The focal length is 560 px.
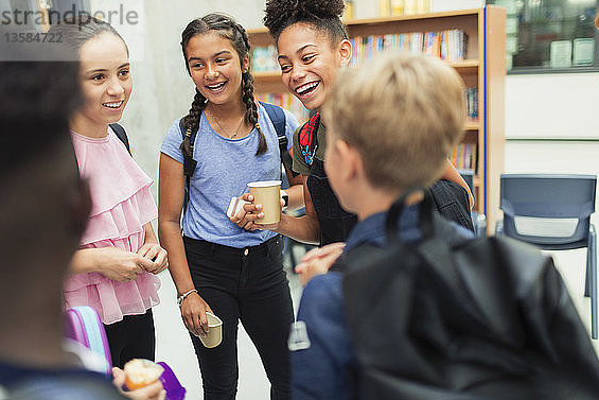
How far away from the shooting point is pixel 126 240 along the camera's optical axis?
5.45 feet

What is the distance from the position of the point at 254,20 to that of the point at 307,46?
483cm

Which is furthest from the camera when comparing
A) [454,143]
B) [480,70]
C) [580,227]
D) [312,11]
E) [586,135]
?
[586,135]

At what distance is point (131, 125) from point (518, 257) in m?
4.14

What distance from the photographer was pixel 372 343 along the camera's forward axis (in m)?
0.76

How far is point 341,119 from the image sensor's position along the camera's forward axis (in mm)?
899

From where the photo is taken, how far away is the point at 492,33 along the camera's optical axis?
423 centimetres

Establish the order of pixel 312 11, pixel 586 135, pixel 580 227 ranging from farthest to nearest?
pixel 586 135 > pixel 580 227 > pixel 312 11

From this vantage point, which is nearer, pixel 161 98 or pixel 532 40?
pixel 161 98

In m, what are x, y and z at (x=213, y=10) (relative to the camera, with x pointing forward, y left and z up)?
(5.58, 0.86, 1.90)

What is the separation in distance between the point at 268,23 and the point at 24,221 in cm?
134

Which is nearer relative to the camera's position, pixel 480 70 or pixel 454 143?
pixel 454 143

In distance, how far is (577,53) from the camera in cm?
888

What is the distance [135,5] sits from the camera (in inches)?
178

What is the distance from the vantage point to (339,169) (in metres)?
0.94

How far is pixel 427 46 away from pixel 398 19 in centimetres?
34

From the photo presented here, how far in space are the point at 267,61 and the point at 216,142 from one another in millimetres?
3438

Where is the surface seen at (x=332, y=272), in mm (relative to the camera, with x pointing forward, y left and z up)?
(910, -53, -117)

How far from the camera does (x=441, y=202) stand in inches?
51.5

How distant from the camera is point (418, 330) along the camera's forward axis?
766mm

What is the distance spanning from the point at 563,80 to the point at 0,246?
939 centimetres

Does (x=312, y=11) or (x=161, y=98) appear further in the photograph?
(x=161, y=98)

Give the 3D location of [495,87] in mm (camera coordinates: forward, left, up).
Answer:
(4415, -1554, 891)
